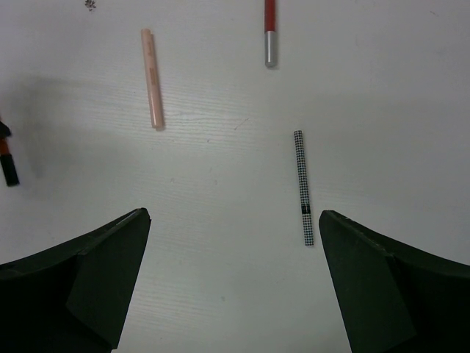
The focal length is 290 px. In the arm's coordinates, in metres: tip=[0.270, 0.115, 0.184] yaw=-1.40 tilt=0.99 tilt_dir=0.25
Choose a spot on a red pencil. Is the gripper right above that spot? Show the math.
Red pencil: at (272, 43)
Spot straight below the gripper: (254, 214)
Error right in the image ~ 0.024 m
Error up in the image ~ 0.199 m
Image right, in the arm's axes = (cos(yaw), sin(yaw)) = (cos(-1.40), sin(-1.40)) = (0.170, -0.985)
Image up, in the arm's axes = (-sin(yaw), cos(yaw)) = (0.985, 0.170)
Move = error right * image right + error up * image up = 0.024 * (0.170, -0.985) + 0.199 * (0.985, 0.170) = (0.200, 0.010) m
New position = tip + move = (0.270, 0.115) + (0.200, 0.010) = (0.470, 0.125) m
Length of the move = sqrt(0.200**2 + 0.010**2) = 0.200 m
Lined up (within 0.02 m)? 0.200 >= 0.02, so no
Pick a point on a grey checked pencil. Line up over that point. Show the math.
Grey checked pencil: at (297, 134)
Spot straight below the gripper: (254, 214)
Error right in the image ~ 0.050 m
Error up in the image ~ 0.090 m
Image right, in the arm's axes = (cos(yaw), sin(yaw)) = (cos(-1.40), sin(-1.40)) = (0.170, -0.985)
Image up, in the arm's axes = (-sin(yaw), cos(yaw)) = (0.985, 0.170)
Move = error right * image right + error up * image up = 0.050 * (0.170, -0.985) + 0.090 * (0.985, 0.170) = (0.097, -0.034) m
New position = tip + move = (0.270, 0.115) + (0.097, -0.034) = (0.367, 0.081) m
Length of the move = sqrt(0.097**2 + (-0.034)**2) = 0.103 m
Lined up before the move (within 0.02 m)? 0.103 >= 0.02, so no
